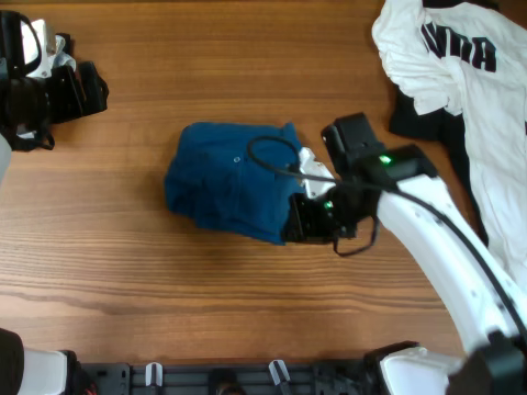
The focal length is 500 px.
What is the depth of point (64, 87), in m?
0.642
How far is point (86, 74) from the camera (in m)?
0.659
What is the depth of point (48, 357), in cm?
63.9
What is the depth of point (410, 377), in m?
0.610
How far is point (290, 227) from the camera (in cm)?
78.0
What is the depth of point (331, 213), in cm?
67.7
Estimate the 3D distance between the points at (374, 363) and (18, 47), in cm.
61.3
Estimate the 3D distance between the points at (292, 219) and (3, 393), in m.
0.471
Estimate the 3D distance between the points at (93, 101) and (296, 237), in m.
0.332
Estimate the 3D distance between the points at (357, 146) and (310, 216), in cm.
12.5
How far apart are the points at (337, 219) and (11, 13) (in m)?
0.471
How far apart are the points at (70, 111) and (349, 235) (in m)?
0.426
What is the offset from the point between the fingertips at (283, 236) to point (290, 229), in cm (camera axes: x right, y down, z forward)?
0.9, -1.1, -1.1
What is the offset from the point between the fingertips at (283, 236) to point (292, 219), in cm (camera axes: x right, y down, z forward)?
0.8, -2.8, -3.3
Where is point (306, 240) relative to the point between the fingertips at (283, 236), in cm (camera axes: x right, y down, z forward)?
1.9, -0.1, -8.8
